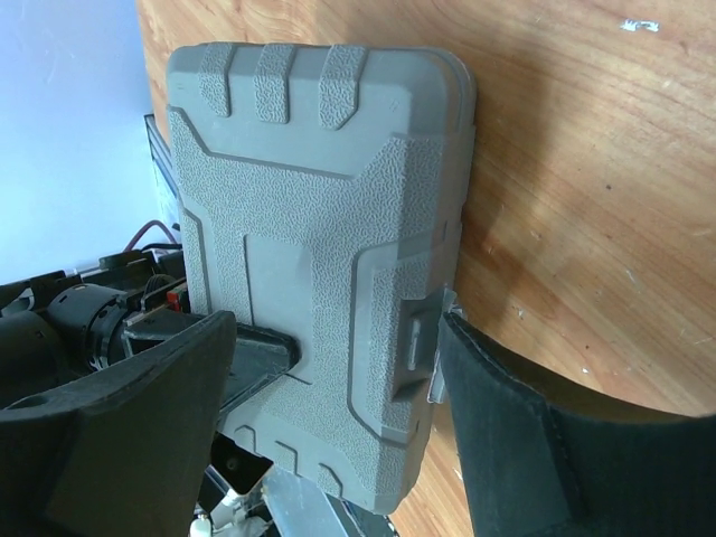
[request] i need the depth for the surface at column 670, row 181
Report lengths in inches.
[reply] 4.4 in
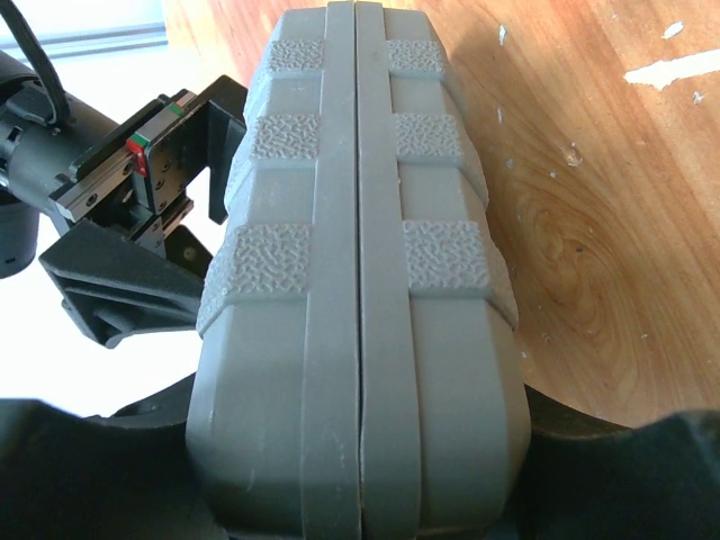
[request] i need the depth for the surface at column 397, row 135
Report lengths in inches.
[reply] 3.6 in
